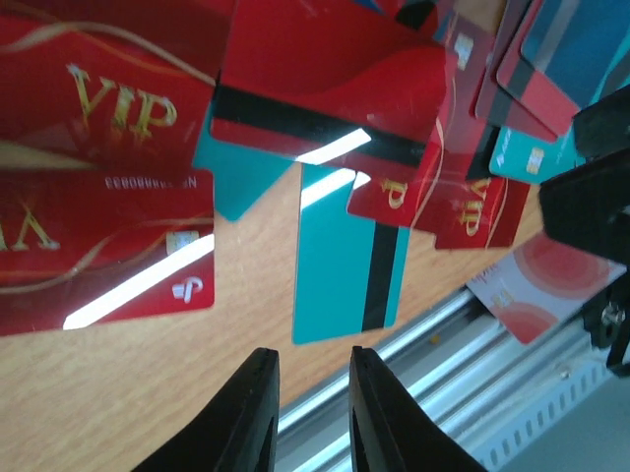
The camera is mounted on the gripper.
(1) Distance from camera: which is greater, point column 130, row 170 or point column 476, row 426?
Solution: Point column 476, row 426.
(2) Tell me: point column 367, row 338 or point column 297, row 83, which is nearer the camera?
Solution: Point column 297, row 83.
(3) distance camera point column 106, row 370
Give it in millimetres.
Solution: 138 mm.
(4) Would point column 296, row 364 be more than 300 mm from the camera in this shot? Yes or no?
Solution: No.
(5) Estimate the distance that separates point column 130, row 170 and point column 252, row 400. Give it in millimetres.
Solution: 83 mm.
